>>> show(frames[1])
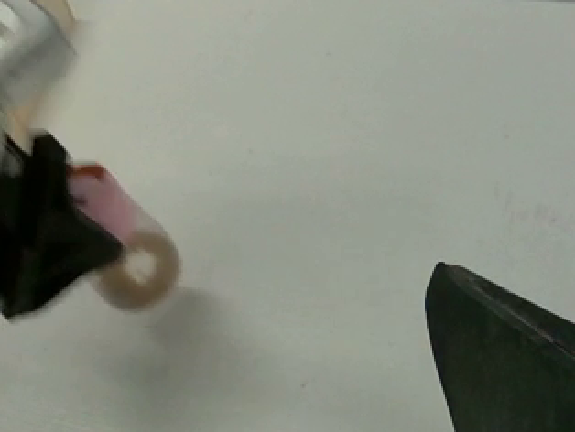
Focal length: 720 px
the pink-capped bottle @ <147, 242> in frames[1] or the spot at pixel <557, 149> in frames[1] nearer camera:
The pink-capped bottle @ <147, 242> in frames[1].
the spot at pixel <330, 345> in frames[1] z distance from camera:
527 millimetres.
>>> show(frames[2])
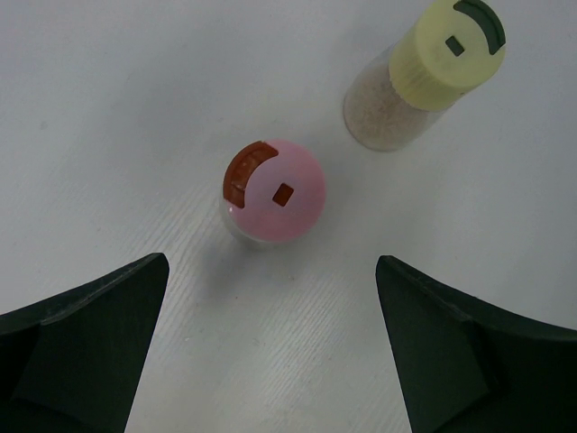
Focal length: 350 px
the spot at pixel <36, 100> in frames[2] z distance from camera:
243 millimetres.
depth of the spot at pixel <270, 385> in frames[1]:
515 millimetres.
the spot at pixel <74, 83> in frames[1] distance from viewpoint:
693 millimetres.
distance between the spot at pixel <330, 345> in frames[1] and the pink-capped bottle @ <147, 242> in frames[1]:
152 millimetres.
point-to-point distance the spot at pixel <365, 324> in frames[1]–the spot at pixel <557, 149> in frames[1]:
215 millimetres.
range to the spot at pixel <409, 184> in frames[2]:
271 millimetres.
